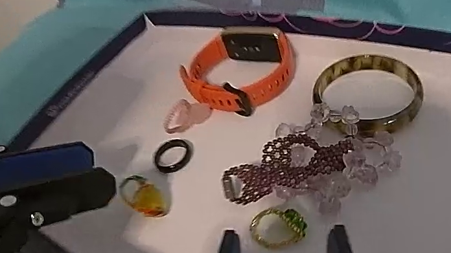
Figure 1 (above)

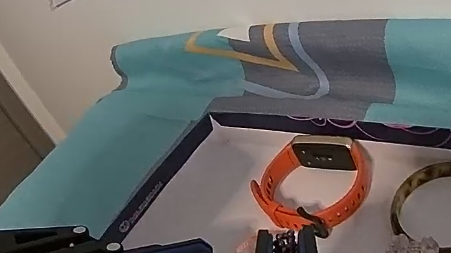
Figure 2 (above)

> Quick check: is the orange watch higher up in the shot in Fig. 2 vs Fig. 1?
no
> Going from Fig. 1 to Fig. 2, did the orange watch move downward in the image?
yes
